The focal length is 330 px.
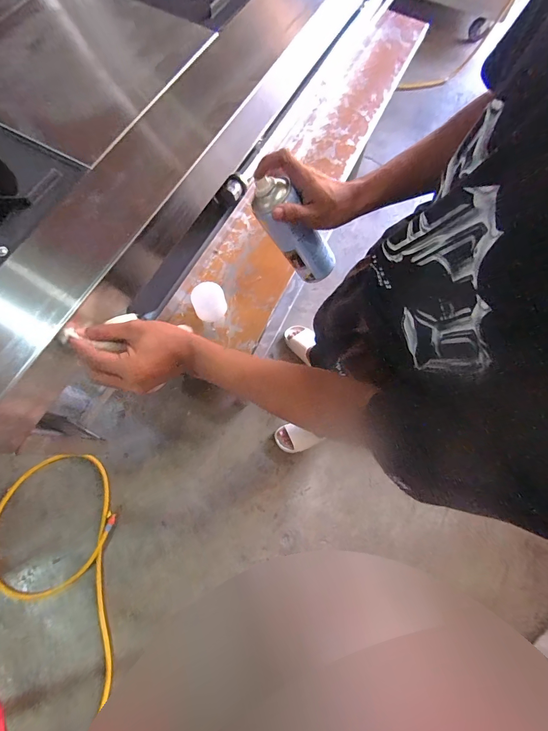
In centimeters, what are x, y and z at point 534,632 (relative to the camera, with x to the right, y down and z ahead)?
(90.7, 92.8, 115.2)

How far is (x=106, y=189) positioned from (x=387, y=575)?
4.862 ft

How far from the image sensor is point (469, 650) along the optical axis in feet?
3.74

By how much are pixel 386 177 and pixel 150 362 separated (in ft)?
1.24

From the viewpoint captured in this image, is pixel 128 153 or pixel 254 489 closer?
pixel 128 153

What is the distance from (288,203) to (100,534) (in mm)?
1281

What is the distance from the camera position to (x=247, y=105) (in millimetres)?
475

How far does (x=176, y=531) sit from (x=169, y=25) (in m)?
1.34

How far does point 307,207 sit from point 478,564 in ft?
5.03

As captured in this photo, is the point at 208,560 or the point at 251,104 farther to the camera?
the point at 208,560

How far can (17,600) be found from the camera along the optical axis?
117.1 centimetres

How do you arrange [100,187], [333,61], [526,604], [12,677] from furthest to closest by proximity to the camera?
[526,604] > [12,677] > [333,61] > [100,187]

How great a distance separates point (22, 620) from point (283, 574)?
912 millimetres

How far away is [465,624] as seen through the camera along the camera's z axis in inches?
48.41

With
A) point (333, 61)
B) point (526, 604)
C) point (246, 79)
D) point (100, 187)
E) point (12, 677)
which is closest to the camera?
point (100, 187)

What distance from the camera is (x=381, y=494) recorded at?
1.33 metres

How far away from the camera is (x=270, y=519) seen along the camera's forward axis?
1.25 meters

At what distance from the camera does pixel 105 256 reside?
393mm

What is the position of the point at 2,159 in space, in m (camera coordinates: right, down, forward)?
(-0.356, -0.270, 0.435)

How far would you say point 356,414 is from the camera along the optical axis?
0.37 m

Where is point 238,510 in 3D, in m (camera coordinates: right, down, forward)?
(-0.133, 0.551, 1.256)

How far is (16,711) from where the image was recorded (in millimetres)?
1014

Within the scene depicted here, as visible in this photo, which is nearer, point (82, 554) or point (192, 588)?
point (192, 588)
